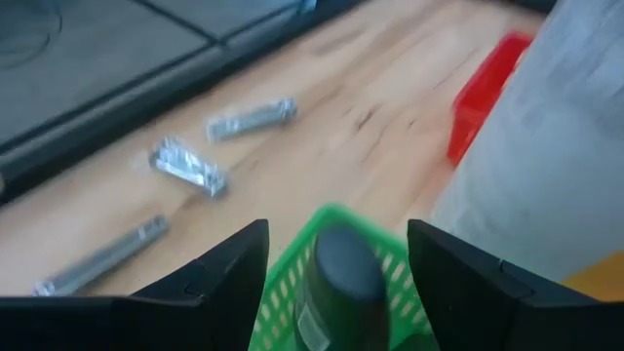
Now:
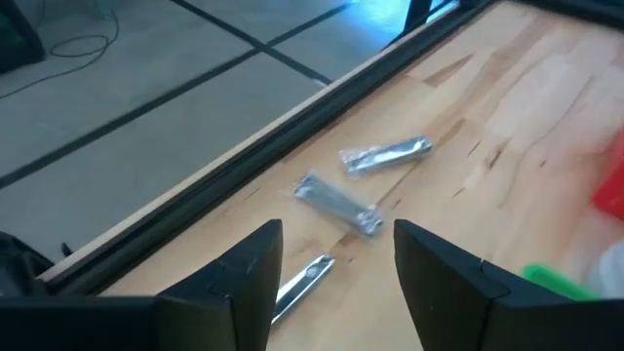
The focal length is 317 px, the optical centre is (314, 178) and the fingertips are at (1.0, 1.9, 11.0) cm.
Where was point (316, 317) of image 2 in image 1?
[137, 276]
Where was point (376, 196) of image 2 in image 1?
[234, 159]
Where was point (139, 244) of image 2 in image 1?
out of view
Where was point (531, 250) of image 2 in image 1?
[380, 202]
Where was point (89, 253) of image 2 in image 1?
out of view
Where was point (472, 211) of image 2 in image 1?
[329, 168]
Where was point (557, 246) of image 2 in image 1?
[405, 197]
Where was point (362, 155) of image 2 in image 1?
[226, 119]
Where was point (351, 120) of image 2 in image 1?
[229, 88]
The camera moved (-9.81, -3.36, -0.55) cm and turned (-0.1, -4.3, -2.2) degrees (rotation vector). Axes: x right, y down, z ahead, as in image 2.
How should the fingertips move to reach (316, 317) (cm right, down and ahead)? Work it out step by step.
In image 1: (137, 276)
Lens distortion: small
Corrected for the turn = (137, 276) rotated by (0.1, 4.3, 2.2) degrees = (164, 266)
Disparity in x = 164 - 316 = -152 px
Pixels from centre = 164 - 314 = -150 px
Depth = (focal length * move right - pixels from centre * move ahead) / disparity = (317 * (-9.81) - (-150) * (-0.55)) / (-152) = (-3109.77 - 82.5) / (-152) = -3192.27 / (-152) = 21.0 cm
Right of the camera = (x - centre x) * depth / focal length = (316 - 314) * 21.0 / 317 = 0.1 cm
Down from the camera = (y - centre y) * depth / focal length = (317 - 178) * 21.0 / 317 = 9.2 cm
From the fingertips = (right, down, depth) - fingertips = (0.1, 9.2, 21.0) - (1.0, 1.9, 11.0) = (-0.9, 7.3, 10.0) cm
Between the fingers? no
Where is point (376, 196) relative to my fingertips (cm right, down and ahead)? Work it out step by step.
In image 1: (234, 159)
Lens distortion: small
Corrected for the turn = (234, 159) rotated by (0.1, 4.3, 2.2) degrees = (260, 156)
Disparity in x = 260 - 376 = -116 px
Pixels from centre = 260 - 314 = -54 px
Depth = (focal length * move right - pixels from centre * move ahead) / disparity = (317 * (-9.81) - (-54) * (-0.55)) / (-116) = (-3109.77 - 29.7) / (-116) = -3139.47 / (-116) = 27.1 cm
Right of the camera = (x - centre x) * depth / focal length = (376 - 314) * 27.1 / 317 = 5.3 cm
Down from the camera = (y - centre y) * depth / focal length = (196 - 178) * 27.1 / 317 = 1.5 cm
From the fingertips = (right, down, depth) - fingertips = (5.3, 1.5, 27.1) - (1.0, 1.9, 11.0) = (4.3, -0.4, 16.1) cm
Between the fingers? no
